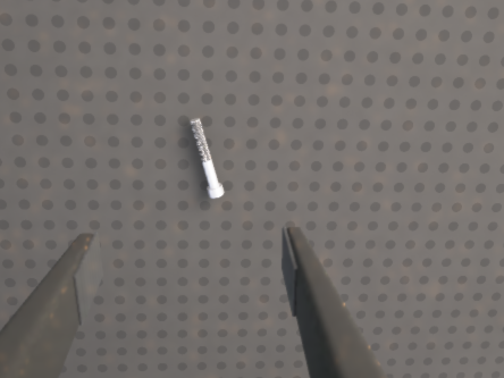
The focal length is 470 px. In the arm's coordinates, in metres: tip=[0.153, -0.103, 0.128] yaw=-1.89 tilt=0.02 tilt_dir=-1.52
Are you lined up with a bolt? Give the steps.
Bolt: at (207, 161)
Going straight down, the gripper lands at: (197, 155)
Error right in the image ≈ 0.004 m
Error up in the image ≈ -0.001 m
Image right, in the arm's axes = (cos(yaw), sin(yaw)) = (cos(-1.89), sin(-1.89)) = (-0.314, -0.949)
Image up, in the arm's axes = (-sin(yaw), cos(yaw)) = (0.949, -0.314)
Move = error right * image right + error up * image up = 0.004 * (-0.314, -0.949) + (-0.001) * (0.949, -0.314) = (-0.002, -0.003) m
Goal = tip + move = (0.153, -0.103) + (-0.002, -0.003) = (0.151, -0.106) m
Distance to move = sqrt((-0.002)^2 + (-0.003)^2) = 0.004 m
Lined up (within 0.02 m)? 0.004 < 0.02, so yes
